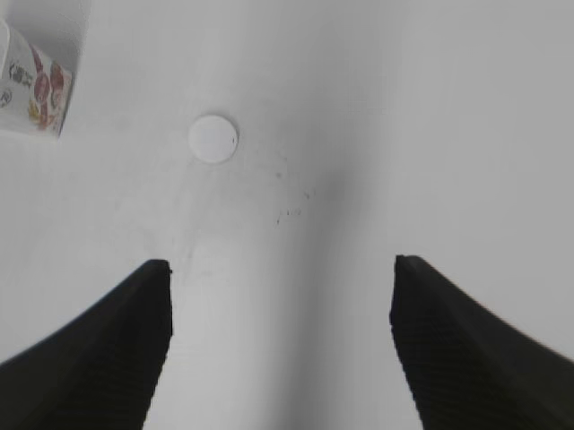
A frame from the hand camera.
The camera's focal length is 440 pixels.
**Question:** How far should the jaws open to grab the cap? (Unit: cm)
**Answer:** Probably around 4.1 centimetres.

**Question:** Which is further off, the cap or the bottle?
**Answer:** The cap is the more distant one.

